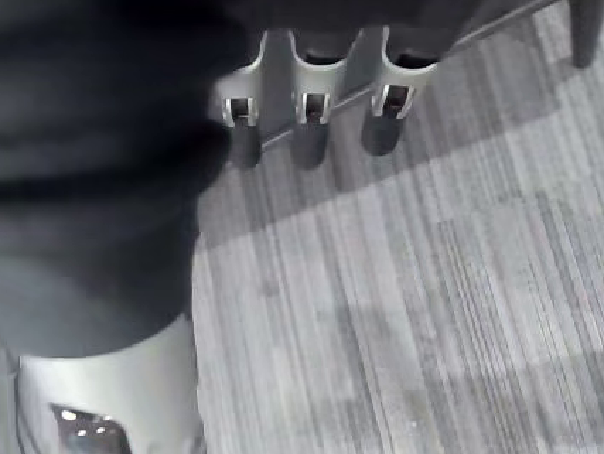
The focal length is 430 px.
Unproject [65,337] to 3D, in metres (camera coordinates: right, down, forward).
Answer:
(-0.040, 0.018, 0.066)

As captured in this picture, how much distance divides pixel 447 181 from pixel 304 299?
283 millimetres

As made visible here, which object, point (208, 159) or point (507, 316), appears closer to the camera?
point (208, 159)

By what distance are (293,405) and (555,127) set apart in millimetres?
549

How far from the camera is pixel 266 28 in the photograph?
0.10 metres

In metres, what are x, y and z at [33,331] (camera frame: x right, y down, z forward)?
(-0.045, 0.017, 0.066)

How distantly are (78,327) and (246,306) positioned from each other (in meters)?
0.71

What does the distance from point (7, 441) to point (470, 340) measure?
120.4 cm

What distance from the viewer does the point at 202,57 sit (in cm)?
7.4

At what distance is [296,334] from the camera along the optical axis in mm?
712

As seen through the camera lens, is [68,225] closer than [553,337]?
Yes

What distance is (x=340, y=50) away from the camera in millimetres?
134

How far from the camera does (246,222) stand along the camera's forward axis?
802 millimetres

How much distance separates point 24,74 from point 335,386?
2.202 ft

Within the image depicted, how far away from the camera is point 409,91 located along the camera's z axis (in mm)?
157

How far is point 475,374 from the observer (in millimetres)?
587

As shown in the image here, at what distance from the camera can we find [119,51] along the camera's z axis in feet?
0.21

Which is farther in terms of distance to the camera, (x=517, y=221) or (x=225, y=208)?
(x=225, y=208)

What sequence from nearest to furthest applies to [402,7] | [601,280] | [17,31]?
[17,31], [402,7], [601,280]

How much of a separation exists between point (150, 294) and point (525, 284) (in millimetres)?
603

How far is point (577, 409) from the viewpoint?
20.99 inches

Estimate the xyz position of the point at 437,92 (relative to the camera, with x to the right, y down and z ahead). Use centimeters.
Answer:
(19.9, -19.8, 68.7)

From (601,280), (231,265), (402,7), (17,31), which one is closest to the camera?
(17,31)
